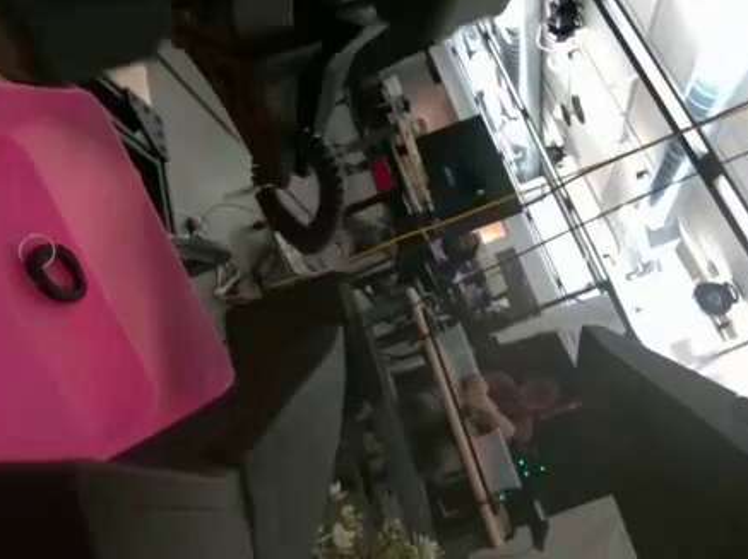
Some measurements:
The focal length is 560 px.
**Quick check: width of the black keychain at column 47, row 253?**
About 46 millimetres, judging by the image.

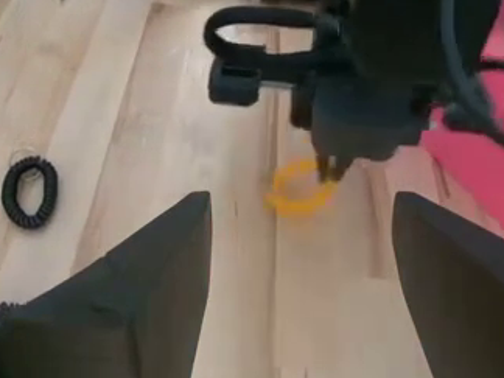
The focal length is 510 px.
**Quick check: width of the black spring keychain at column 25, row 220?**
About 38 millimetres, judging by the image.

